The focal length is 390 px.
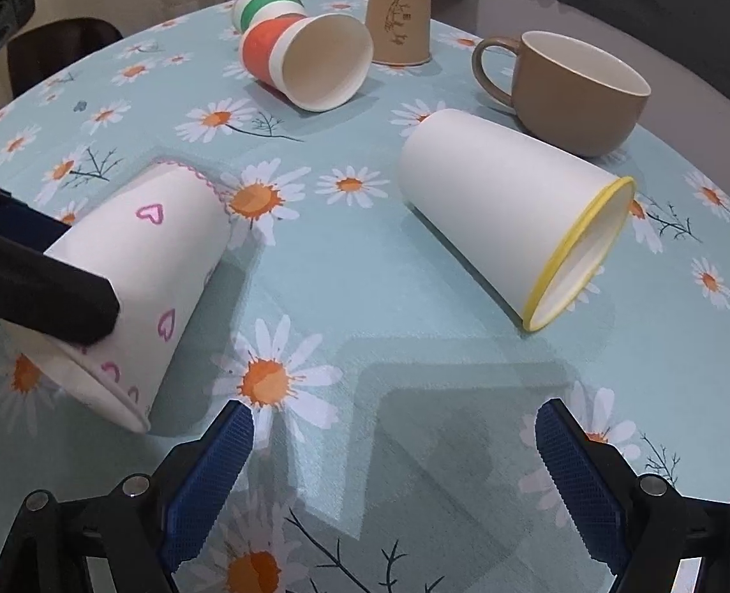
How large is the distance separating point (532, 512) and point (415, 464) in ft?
0.159

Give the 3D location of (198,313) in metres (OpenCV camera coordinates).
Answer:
(-0.074, 0.007, 0.163)

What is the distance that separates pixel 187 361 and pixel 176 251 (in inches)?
1.98

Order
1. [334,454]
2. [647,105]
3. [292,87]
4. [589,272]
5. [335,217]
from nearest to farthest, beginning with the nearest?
1. [334,454]
2. [589,272]
3. [335,217]
4. [292,87]
5. [647,105]

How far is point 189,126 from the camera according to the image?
24.9 cm

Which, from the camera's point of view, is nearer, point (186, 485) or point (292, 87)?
point (186, 485)

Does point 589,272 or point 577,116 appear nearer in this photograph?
point 589,272

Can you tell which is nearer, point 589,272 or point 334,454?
point 334,454

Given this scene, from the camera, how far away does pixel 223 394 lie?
5.64 inches

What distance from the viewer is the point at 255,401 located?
14.2 centimetres

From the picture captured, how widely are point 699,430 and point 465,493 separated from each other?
0.415 ft

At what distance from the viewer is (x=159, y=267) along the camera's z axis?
11.5 cm

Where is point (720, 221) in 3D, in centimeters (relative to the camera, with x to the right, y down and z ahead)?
(29.3, -6.4, 22.1)

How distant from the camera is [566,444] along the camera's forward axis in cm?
8.9

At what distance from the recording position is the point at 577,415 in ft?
0.457

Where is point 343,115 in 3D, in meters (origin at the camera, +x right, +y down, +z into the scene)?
(-0.016, -0.126, 0.253)

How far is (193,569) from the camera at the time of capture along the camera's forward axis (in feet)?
0.343

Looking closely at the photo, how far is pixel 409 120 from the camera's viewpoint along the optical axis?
251mm

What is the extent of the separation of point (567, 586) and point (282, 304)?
0.164m

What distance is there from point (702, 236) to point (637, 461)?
0.638ft

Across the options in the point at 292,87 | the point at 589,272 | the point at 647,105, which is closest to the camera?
the point at 589,272

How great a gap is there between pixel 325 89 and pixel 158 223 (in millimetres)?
180

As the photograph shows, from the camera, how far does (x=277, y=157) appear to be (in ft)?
0.736
